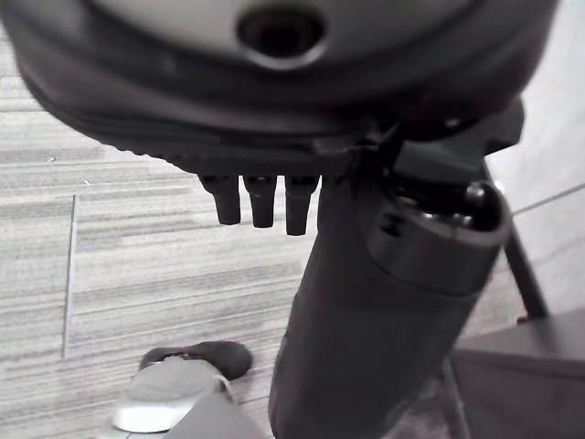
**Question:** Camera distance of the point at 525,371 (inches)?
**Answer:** 10.5

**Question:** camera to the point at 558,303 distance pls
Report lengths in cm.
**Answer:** 68.1

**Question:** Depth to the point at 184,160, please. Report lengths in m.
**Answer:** 0.073

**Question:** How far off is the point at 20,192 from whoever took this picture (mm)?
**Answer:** 591

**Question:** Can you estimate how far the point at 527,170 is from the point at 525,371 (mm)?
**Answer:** 667

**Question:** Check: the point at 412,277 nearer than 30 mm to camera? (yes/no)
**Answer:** No.

